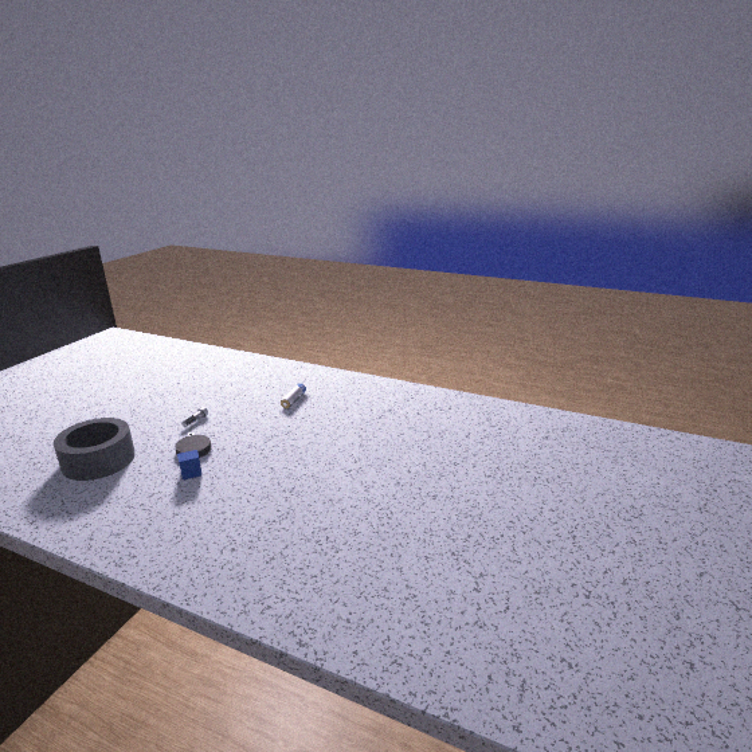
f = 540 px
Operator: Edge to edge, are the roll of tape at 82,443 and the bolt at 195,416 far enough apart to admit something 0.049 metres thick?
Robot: yes
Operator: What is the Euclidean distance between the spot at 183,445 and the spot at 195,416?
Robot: about 0.093 metres
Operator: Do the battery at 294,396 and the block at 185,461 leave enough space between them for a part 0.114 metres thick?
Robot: yes
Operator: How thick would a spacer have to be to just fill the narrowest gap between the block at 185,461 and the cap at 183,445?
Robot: about 0.027 metres
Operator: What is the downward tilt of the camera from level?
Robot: about 25°
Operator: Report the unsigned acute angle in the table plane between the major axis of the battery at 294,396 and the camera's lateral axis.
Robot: about 72°
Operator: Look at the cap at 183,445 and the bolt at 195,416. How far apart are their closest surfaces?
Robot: about 0.044 metres
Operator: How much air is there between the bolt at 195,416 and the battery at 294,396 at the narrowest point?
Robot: about 0.129 metres
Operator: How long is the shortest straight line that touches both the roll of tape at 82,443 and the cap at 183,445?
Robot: about 0.064 metres
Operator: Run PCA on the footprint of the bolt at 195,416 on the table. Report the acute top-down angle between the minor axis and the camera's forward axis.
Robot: about 65°
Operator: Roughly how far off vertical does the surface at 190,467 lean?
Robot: about 1°
